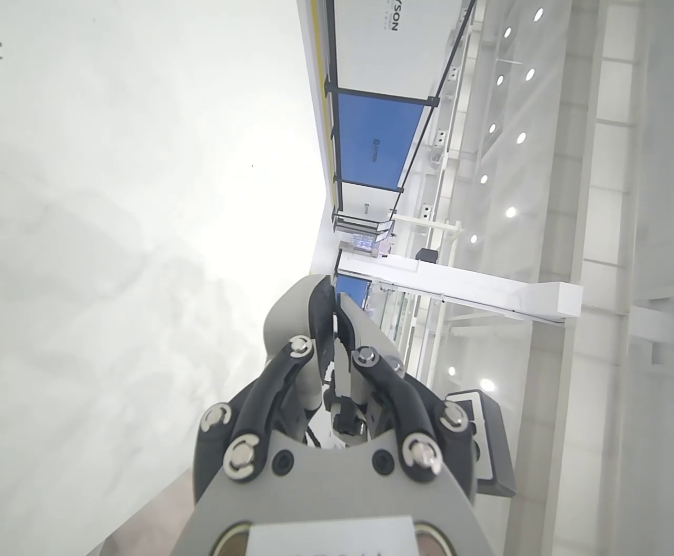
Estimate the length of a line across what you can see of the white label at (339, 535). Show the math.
Physical span ~ 3.3 cm
Endpoints: (249, 535), (414, 535)
Apparent span = 414 - 249 = 165 px
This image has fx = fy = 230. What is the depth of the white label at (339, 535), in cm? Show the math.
Distance from the camera = focal length * physical span / apparent span = 230 * 3.3 / 165 = 4.6 cm
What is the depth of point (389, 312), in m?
4.41
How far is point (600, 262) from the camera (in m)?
2.57
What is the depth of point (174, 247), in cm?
19.1
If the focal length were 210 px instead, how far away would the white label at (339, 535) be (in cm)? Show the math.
Distance from the camera = focal length * physical span / apparent span = 210 * 3.3 / 165 = 4.2 cm
